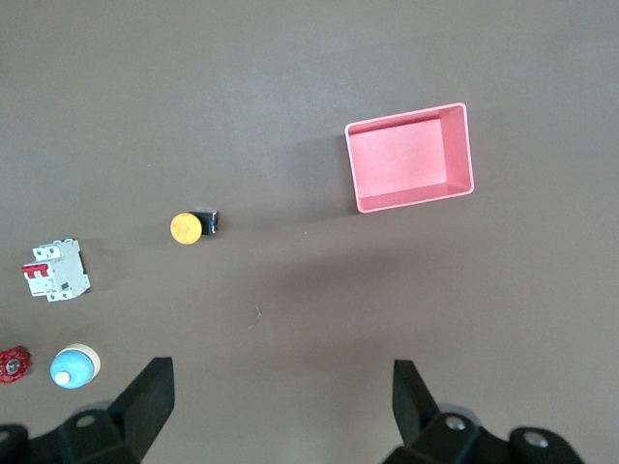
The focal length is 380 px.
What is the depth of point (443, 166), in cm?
51.6
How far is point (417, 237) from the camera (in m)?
0.540
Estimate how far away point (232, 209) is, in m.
0.532
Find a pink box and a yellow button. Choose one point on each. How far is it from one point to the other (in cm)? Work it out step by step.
Pink box: pixel (409, 157), depth ≈ 51.2 cm
Yellow button: pixel (186, 227), depth ≈ 45.5 cm
Gap across the image ≈ 30.3 cm
Depth gap = 51.2 − 45.5 = 5.7 cm
Straight-line distance = √(gap across the image² + depth gap²) = √(30.3² + 5.7²) = 30.8 cm
